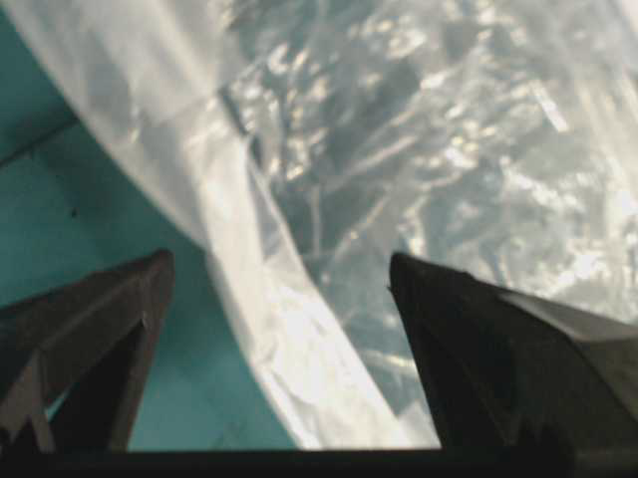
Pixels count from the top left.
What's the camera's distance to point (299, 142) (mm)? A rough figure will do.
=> Around 178 mm.
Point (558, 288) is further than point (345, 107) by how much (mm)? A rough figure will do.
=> Around 43 mm.
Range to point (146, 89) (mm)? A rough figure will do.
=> Around 159 mm.
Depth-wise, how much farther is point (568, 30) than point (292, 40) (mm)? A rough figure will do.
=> Around 59 mm.
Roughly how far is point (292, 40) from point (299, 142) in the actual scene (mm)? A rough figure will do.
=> Around 29 mm.
